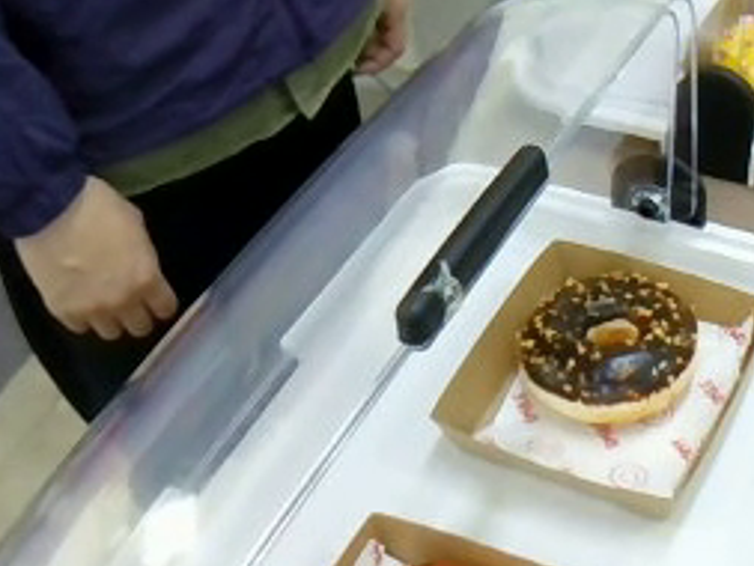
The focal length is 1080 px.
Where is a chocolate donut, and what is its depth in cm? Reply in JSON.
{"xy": [609, 344], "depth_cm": 55.2}
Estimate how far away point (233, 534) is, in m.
0.310
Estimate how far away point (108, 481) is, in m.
0.334
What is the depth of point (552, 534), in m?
0.508
